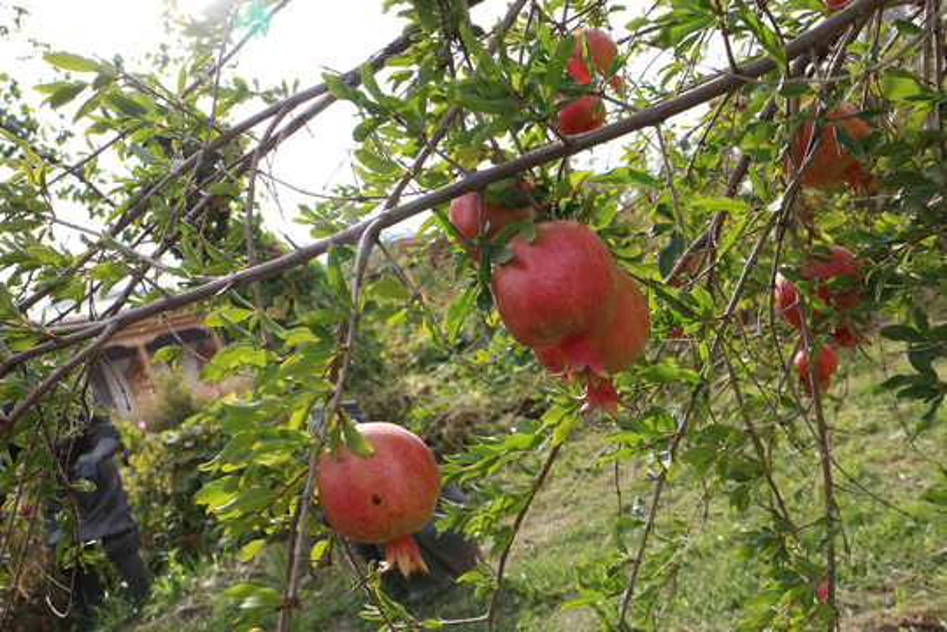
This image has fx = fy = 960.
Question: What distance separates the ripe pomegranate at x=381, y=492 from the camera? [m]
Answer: 0.619 m

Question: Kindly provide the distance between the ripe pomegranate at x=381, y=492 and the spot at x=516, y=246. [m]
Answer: 0.181 m

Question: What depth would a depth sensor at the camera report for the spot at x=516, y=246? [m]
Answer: 0.626 m

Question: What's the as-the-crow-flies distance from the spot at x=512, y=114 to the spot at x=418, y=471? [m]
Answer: 0.243 m

